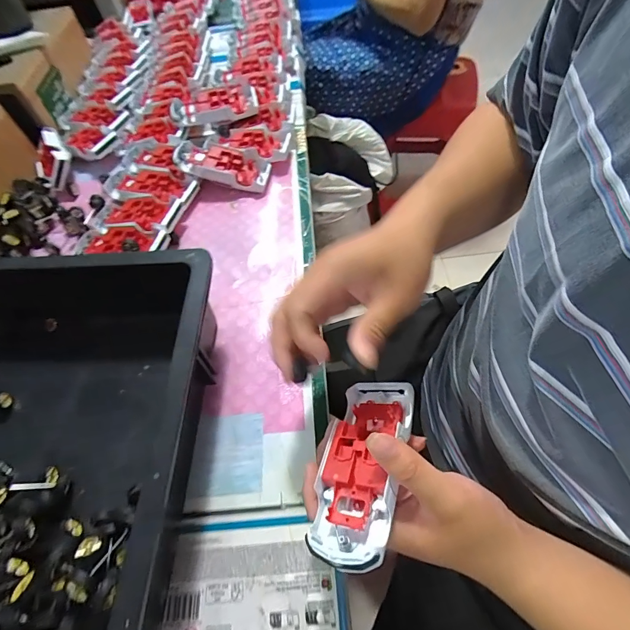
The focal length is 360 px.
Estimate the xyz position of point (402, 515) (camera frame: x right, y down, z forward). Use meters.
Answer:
(0.057, 0.131, 0.234)

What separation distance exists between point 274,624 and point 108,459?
19.7 cm

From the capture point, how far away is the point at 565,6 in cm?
22.7

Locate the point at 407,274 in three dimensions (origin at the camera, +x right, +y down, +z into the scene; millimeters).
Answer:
(65, -29, 251)

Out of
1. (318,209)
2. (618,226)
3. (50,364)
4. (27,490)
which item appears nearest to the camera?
(618,226)

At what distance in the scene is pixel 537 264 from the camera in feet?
0.822

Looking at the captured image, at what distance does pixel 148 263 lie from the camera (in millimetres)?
335

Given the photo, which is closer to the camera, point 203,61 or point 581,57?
point 581,57

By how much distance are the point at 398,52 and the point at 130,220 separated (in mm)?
819

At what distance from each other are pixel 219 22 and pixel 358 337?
35.05 inches

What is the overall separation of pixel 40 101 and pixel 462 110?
4.035 feet

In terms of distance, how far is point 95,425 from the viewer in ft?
1.143

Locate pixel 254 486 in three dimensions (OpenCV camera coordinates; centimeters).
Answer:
(-5.4, 15.1, 31.4)

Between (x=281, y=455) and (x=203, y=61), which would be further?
(x=203, y=61)

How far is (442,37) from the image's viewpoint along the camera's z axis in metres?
0.871

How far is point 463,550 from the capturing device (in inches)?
8.55

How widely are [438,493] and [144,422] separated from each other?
0.894ft

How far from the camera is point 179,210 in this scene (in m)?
0.459

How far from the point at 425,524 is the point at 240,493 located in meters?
0.163

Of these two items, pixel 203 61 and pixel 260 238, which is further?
pixel 203 61

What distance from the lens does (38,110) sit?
1.847ft

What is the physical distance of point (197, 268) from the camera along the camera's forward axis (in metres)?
0.327

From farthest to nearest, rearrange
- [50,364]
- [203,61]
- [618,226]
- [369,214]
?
[369,214] > [203,61] > [50,364] > [618,226]
